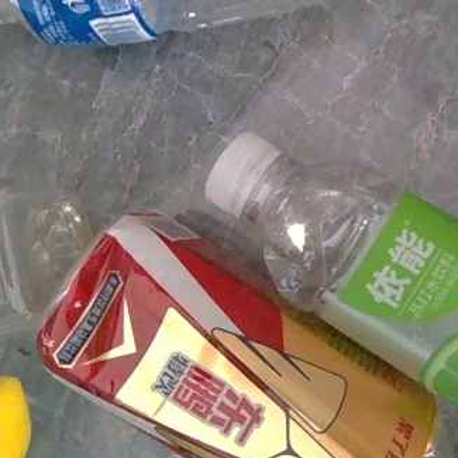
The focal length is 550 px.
Do the gripper's fingertips sit within 70 millimetres of the green-label bottle @ (448, 302), measured in a straight line?
No.
How should the gripper move sideways to get away from the red-and-gold bottle @ (236, 386): to the left or to the right?
Right.
If you start at the red-and-gold bottle @ (236, 386) and move toward the green-label bottle @ (448, 302) in the picture, do you go down or up?
Up.
